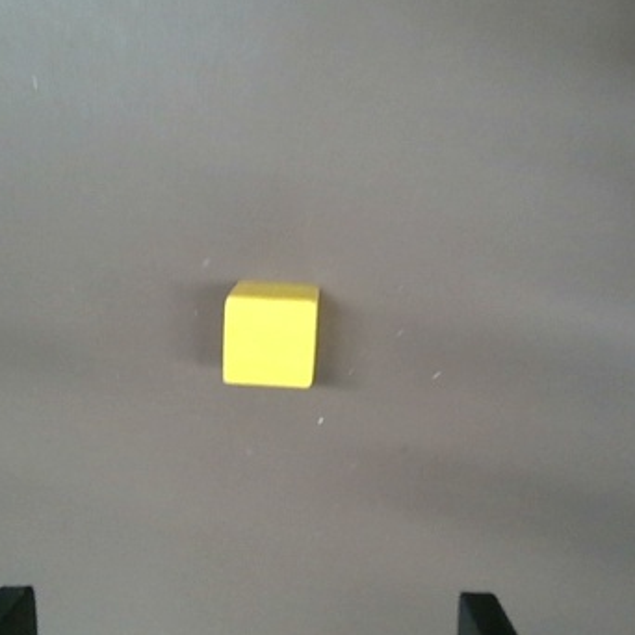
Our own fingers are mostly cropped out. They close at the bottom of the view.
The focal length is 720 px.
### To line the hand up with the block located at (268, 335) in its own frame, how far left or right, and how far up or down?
0.5 cm left, 4.0 cm up.

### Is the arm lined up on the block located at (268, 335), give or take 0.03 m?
No.

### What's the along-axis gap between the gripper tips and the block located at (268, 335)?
23.0 cm.

